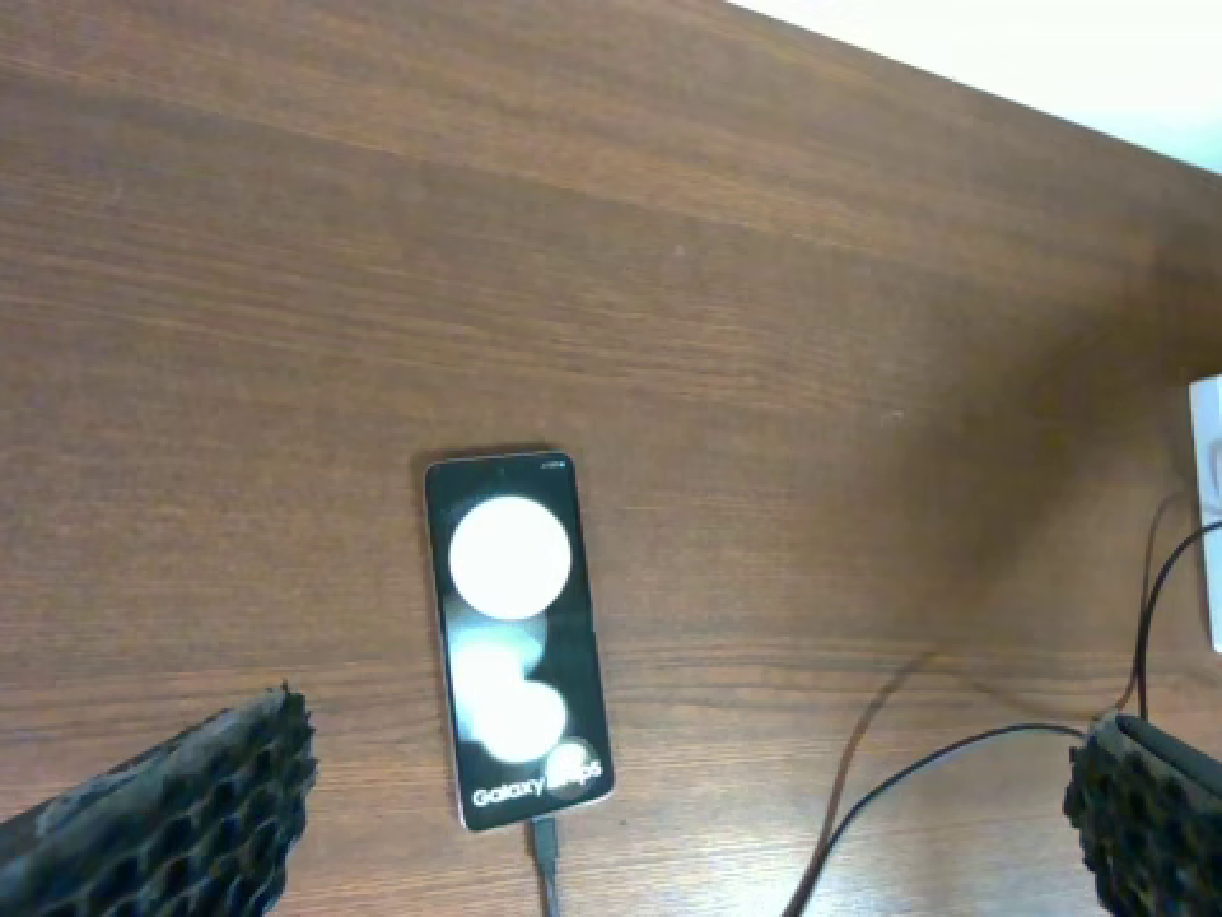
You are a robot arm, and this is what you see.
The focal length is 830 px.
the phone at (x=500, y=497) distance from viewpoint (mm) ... 390
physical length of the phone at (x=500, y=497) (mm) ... 165
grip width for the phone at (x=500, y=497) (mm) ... 69
